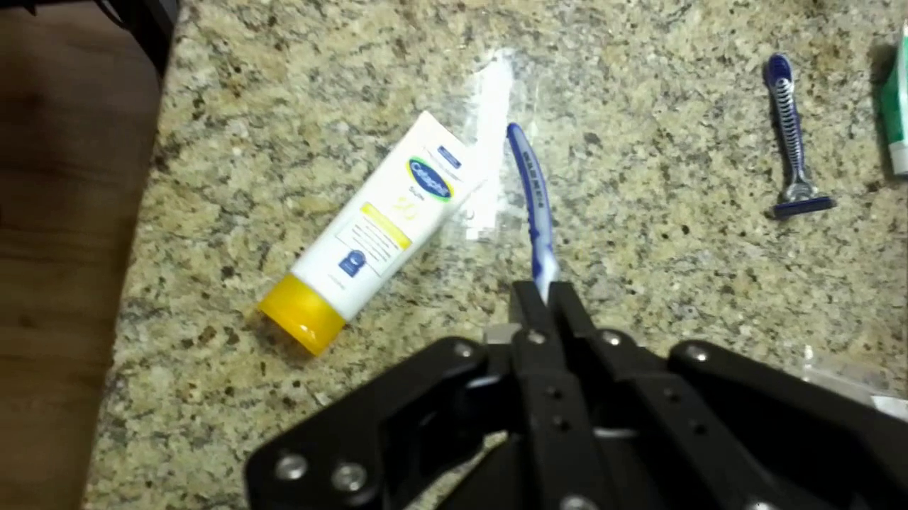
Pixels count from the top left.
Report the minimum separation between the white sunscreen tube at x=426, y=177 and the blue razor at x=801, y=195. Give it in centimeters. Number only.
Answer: 22.4
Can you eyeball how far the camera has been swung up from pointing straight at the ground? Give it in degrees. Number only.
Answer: 14
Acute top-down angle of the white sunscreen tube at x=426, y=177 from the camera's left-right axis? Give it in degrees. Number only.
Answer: 51
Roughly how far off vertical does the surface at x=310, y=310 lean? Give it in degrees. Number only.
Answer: 83
